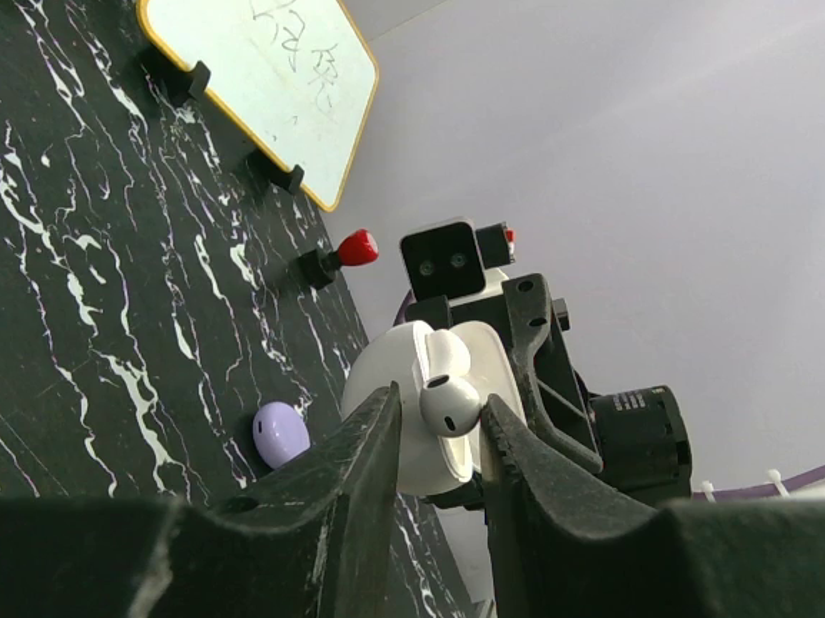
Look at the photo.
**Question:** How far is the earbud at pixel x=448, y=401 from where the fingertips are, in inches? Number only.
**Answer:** 0.2

